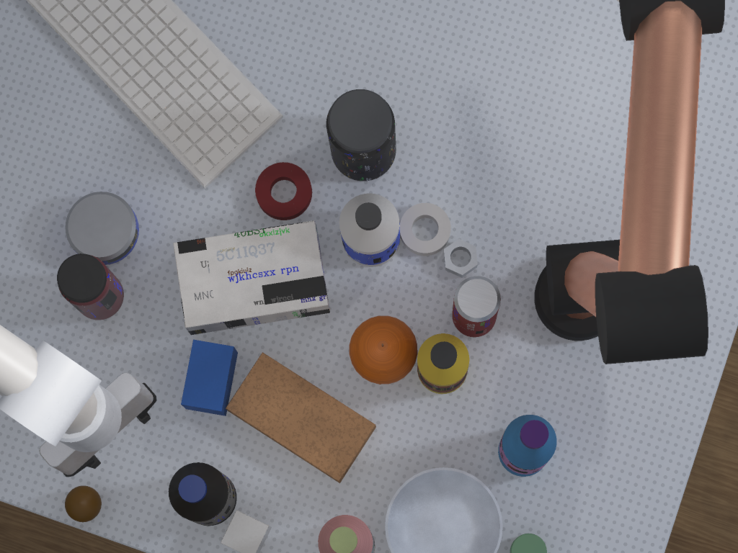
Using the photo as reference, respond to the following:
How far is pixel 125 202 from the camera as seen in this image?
2387 millimetres

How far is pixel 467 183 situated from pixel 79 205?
46.8 cm

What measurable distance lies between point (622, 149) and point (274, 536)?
2.058 ft

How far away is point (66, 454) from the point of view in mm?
1946

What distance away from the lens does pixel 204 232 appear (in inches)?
94.92

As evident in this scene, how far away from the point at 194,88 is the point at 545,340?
52.5cm

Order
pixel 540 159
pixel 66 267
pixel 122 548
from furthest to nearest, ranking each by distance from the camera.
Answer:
pixel 122 548
pixel 540 159
pixel 66 267

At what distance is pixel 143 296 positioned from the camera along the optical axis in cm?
240.0

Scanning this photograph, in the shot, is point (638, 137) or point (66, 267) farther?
point (66, 267)

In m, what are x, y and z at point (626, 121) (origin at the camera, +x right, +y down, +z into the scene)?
(0.313, -0.189, 2.421)

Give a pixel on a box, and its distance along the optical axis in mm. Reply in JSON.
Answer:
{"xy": [251, 277], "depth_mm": 2337}

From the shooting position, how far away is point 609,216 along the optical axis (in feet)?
7.881

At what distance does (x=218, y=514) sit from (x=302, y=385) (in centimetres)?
19.2

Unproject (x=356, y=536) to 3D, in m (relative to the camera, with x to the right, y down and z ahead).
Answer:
(-0.014, 0.283, 2.163)

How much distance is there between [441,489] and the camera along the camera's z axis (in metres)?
2.345

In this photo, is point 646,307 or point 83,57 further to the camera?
point 83,57

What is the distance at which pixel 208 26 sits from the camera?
245.4cm

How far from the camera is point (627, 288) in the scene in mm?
1690
